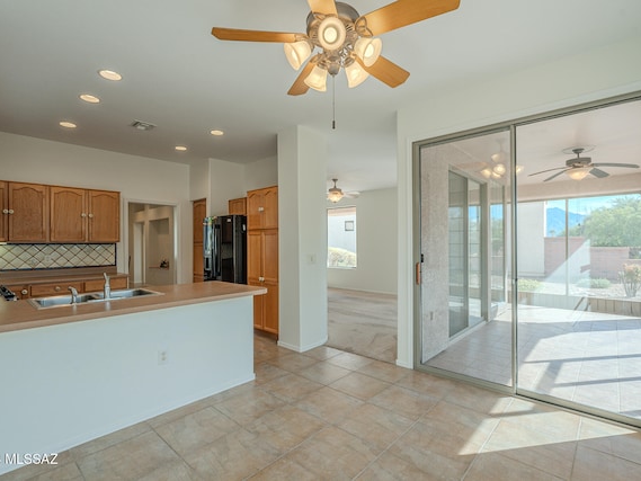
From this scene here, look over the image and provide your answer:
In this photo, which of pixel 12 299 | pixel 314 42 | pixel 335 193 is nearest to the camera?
pixel 314 42

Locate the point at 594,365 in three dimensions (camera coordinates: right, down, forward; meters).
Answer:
(2.21, 1.01, 2.67)

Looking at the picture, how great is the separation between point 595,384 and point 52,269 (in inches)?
248

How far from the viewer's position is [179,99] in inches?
130

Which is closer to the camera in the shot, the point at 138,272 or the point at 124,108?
the point at 124,108

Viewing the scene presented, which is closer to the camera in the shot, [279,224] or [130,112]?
[130,112]

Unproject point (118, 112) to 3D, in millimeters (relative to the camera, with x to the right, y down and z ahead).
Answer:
(-2198, -1399, 3591)

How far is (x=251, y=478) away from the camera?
1908 millimetres

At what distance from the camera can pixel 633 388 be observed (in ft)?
8.14

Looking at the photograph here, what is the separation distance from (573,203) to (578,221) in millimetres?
153

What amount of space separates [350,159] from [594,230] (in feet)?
12.6

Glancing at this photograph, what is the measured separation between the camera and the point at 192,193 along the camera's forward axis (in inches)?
236

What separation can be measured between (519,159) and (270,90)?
2383mm

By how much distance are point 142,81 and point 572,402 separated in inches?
179

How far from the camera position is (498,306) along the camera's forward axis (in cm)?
327

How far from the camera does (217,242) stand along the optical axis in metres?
5.19

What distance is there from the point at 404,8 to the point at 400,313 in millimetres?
2815

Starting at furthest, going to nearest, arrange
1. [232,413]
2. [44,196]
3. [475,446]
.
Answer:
[44,196] > [232,413] > [475,446]

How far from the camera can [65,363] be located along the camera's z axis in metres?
2.25

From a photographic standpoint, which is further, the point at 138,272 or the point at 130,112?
the point at 138,272

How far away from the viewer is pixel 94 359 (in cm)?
236

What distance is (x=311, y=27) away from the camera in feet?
5.73

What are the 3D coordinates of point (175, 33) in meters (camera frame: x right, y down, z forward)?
(-1.01, -1.44, 2.29)
